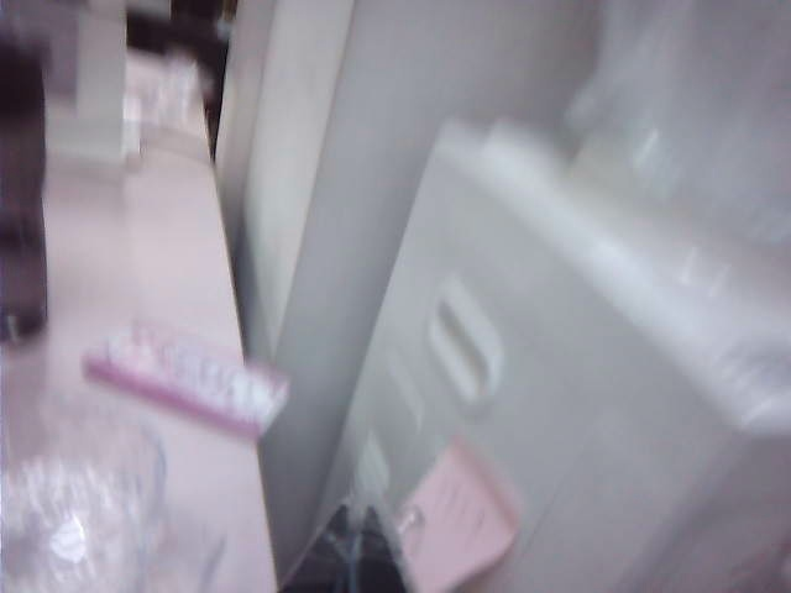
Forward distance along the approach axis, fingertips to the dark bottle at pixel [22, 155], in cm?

Approx. 26.6 cm.

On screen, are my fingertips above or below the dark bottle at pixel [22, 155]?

Below.

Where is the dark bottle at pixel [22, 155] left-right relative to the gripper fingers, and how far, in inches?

8.7 in left.

